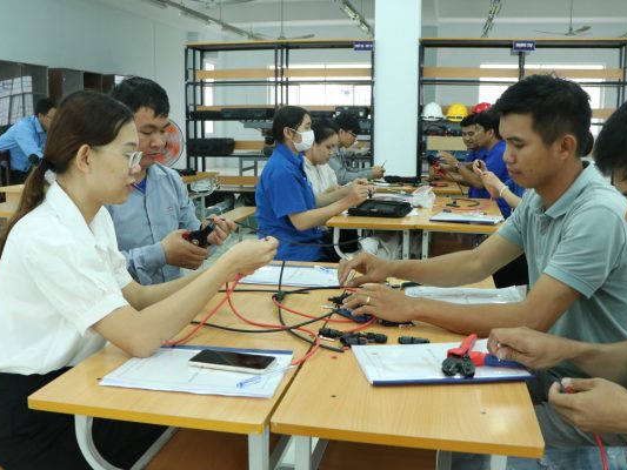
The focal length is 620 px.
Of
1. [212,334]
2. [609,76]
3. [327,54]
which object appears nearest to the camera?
[212,334]

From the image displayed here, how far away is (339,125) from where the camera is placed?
6.22m

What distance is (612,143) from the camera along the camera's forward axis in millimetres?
1178

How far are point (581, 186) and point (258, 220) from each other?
2.08 metres

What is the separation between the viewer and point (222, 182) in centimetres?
790

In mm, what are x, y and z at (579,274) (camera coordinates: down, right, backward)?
(98, 660, -1543)

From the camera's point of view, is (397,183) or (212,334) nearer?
(212,334)

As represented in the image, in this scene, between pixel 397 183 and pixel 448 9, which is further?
pixel 448 9

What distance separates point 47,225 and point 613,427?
1.23 metres

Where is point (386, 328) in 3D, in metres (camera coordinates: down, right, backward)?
(0.25, 0.19, -1.65)

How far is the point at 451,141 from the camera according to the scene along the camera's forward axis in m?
7.22

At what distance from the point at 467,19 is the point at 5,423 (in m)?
12.2

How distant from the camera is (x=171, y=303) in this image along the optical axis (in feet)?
4.67

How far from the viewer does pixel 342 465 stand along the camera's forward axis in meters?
1.53

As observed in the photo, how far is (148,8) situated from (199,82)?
509 cm

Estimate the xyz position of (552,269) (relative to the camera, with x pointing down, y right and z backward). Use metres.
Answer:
(0.09, 0.61, -1.58)

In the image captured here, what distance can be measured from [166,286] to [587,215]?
1.19 metres

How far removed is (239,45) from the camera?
23.8 feet

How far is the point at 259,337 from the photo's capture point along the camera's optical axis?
156cm

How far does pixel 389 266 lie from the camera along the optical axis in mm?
2013

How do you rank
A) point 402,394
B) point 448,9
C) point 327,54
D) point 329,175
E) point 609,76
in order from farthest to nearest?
point 327,54 → point 448,9 → point 609,76 → point 329,175 → point 402,394

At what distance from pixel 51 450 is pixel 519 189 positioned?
371 cm

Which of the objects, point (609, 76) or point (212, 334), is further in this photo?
point (609, 76)
